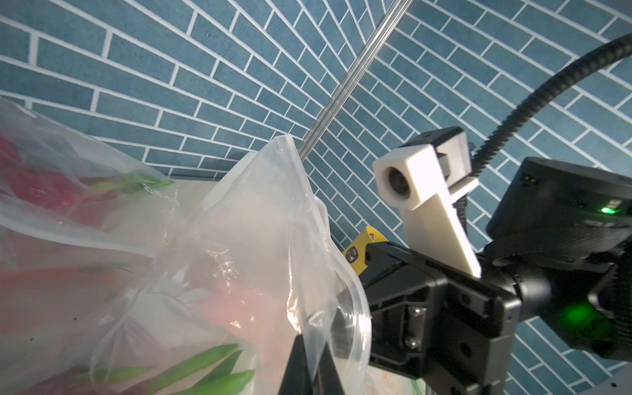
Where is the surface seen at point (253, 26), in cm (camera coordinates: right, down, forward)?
(-10.4, -32.4, 41.3)

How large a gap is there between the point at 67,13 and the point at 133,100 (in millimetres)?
115

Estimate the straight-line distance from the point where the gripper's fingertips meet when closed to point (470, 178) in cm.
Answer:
13.2

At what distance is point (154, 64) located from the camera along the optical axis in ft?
1.155

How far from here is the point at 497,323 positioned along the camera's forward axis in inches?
4.55

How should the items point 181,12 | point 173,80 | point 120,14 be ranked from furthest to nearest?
1. point 173,80
2. point 181,12
3. point 120,14

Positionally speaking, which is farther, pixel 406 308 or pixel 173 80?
pixel 173 80

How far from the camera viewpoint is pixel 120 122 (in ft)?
1.241

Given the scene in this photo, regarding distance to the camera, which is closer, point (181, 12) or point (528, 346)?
point (181, 12)

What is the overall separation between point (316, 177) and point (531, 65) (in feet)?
1.993

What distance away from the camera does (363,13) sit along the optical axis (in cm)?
57.2

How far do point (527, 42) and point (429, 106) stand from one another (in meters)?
0.219

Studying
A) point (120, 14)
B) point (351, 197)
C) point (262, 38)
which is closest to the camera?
point (120, 14)

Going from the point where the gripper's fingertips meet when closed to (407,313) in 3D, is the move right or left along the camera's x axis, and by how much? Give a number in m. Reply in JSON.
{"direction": "right", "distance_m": 0.061}

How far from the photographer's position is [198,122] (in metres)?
0.475

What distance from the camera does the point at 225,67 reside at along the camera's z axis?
432mm

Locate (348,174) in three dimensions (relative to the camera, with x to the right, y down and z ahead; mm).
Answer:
(134, -115, 750)

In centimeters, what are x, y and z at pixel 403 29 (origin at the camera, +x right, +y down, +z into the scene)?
(27.0, -48.9, 63.5)

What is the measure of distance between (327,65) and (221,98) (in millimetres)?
319

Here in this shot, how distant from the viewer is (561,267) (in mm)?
149

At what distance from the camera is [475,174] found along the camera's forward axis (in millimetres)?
145

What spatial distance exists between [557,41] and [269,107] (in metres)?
0.668

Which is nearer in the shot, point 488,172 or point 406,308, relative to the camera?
point 406,308

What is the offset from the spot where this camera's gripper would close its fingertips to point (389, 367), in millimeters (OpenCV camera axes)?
(50, 40, 42)

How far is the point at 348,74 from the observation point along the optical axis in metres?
0.699

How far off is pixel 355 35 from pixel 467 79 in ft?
1.034

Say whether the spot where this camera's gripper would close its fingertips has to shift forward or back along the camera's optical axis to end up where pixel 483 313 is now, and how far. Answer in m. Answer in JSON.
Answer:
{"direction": "forward", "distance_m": 0.026}
